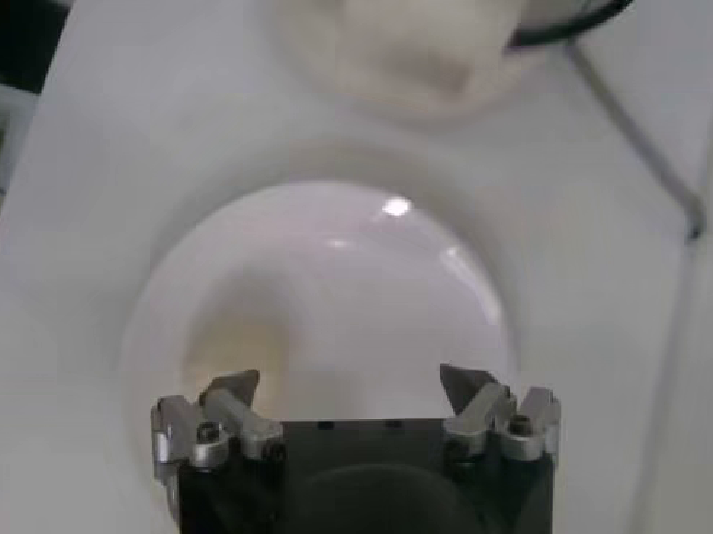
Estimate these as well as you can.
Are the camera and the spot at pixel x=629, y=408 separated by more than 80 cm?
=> no
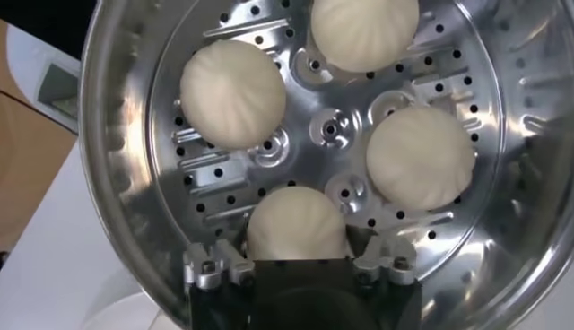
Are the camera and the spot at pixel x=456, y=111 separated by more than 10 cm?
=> yes
